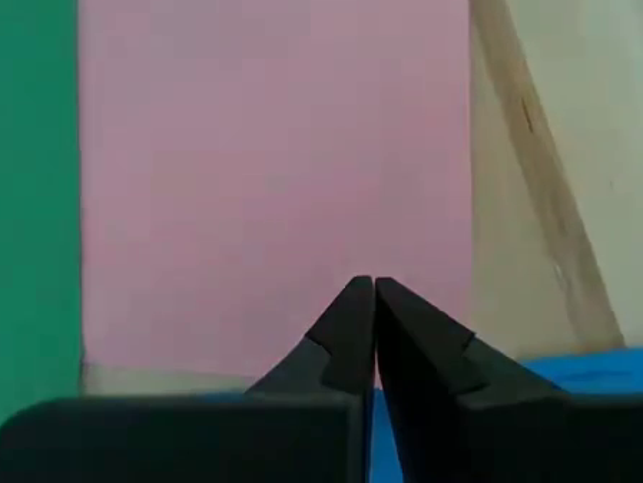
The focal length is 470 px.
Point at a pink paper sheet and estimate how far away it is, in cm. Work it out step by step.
Position in the image: (274, 75)
Edges: (83, 171), (469, 171)
Size in pixels = 469 - 83 = 386 px
True size ≈ 11.1 cm
Distance from the camera = focal length · true size / size in pixels = 470 · 11.1 / 386 = 13.5 cm
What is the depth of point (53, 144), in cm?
13.3
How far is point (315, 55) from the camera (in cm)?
14.3
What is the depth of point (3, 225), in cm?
12.7
